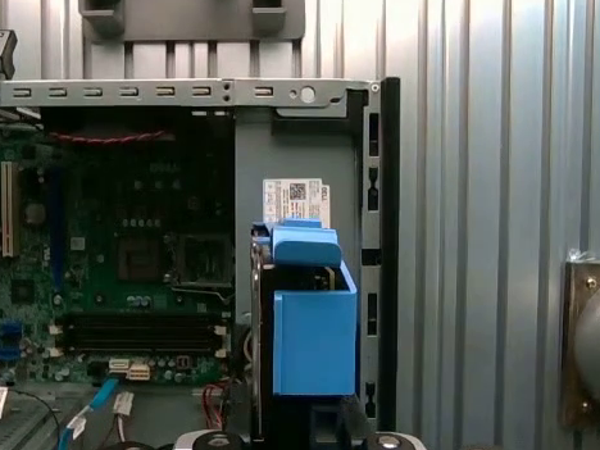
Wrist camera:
Input: How much more remote from the camera is point (19,318) than point (351,257)?
(A) 4.9 centimetres (B) 12.9 centimetres (C) 7.9 centimetres (D) 3.0 centimetres
Output: (B)
Input: What's the depth of point (333,87) in this frame?
(A) 49.7 centimetres (B) 30.8 centimetres (C) 80.4 centimetres (D) 130.1 centimetres
Output: (B)
Input: distance from camera to point (209,96)?
(A) 30.1 centimetres (B) 15.6 centimetres (C) 8.1 centimetres
Output: (A)
Input: If I drew a straight line from point (351,257) to point (77,396), how long would it be?
(A) 19.6 centimetres (B) 31.1 centimetres (C) 12.3 centimetres
Output: (B)
Input: How long would a straight line from point (333,87) to point (14,249) be?
(A) 32.4 centimetres (B) 18.9 centimetres
Output: (A)
Input: How far away does point (14,249) sit from the point where this was shot?
(A) 43.7 centimetres (B) 22.7 centimetres
Output: (A)
Input: Estimate depth: point (77,396).
(A) 22.4 centimetres (B) 45.9 centimetres
Output: (B)
